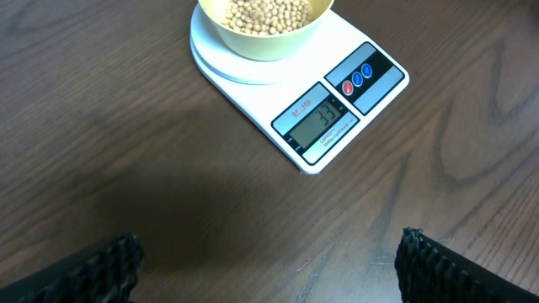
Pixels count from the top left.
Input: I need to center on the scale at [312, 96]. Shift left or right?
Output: right
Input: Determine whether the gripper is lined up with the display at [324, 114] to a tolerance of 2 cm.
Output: No.
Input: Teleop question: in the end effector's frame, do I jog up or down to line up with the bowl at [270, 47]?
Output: up
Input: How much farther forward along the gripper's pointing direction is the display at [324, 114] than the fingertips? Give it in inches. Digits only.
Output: 6.8
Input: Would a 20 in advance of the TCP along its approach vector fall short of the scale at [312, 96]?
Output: No.
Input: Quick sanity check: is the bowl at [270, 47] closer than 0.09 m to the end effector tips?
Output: No.
